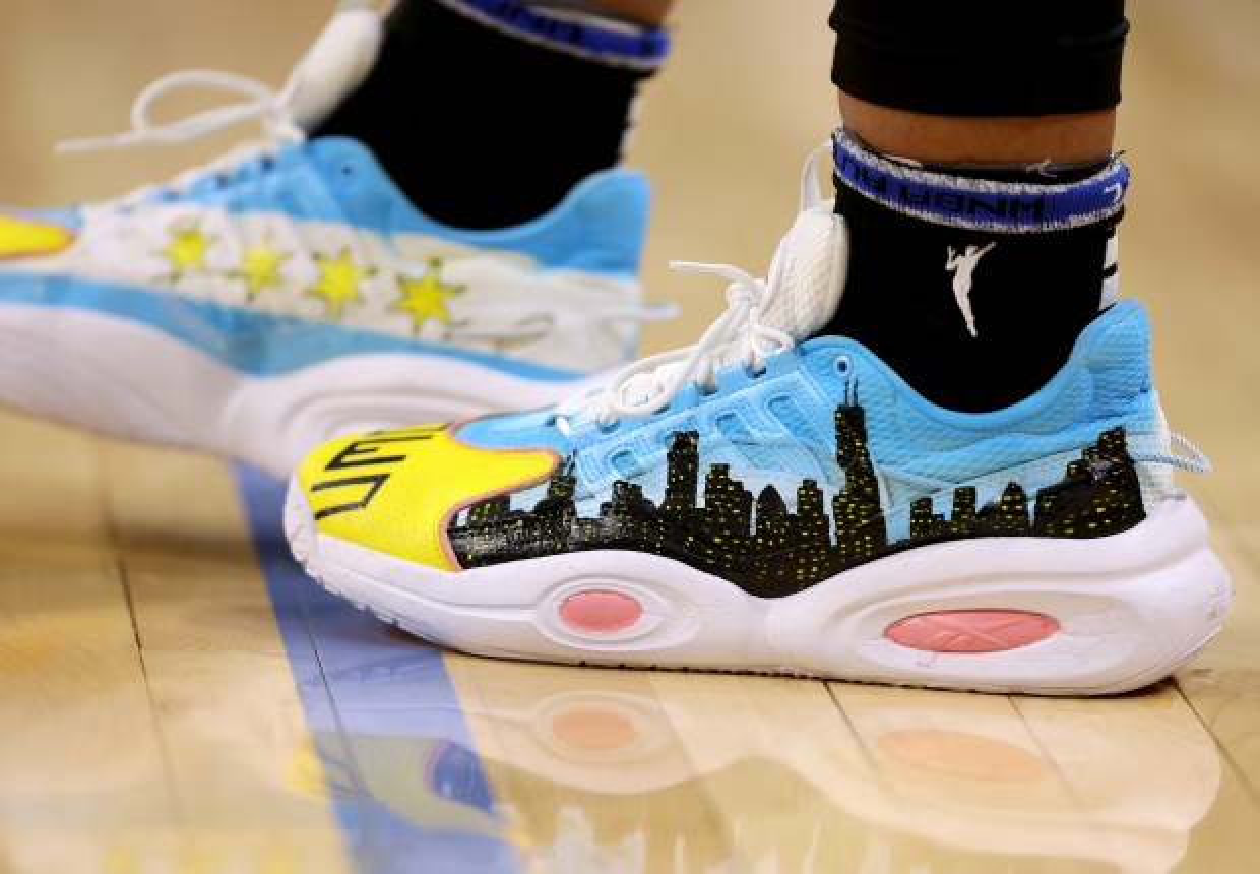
What does the black sock at <982, 246> measure across?

8.1 centimetres

What is the longest dimension of the white basketball sneaker at <791, 515>?

29.0 centimetres

Which has the bigger maximum extent, the white midsole at <832, 616> or the blue ribbed sock cuff at <978, 194>?

the white midsole

How far is it from the blue ribbed sock cuff at <978, 194> over to the white basketball sneaker at <791, 515>?

11.9 centimetres

What depth would a depth sensor at the camera report for the black sock at <982, 246>?

104.5 centimetres

